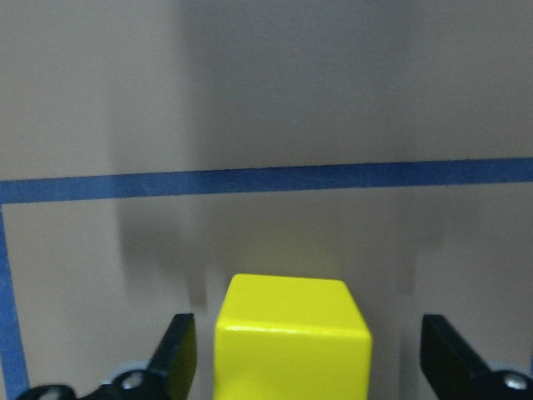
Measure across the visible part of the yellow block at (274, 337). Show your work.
Real span: about 5.2 cm
Edges: (214, 337), (371, 337)
Span in the image = 371 - 214 = 157 px
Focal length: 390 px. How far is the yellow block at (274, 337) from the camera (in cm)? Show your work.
Depth = focal length * real span / span in the image = 390 * 5.2 / 157 = 12.9 cm
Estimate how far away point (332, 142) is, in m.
0.168
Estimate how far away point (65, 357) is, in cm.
18.6
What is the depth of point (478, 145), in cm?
16.8
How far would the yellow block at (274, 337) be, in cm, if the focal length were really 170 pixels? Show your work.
Depth = focal length * real span / span in the image = 170 * 5.2 / 157 = 5.6 cm
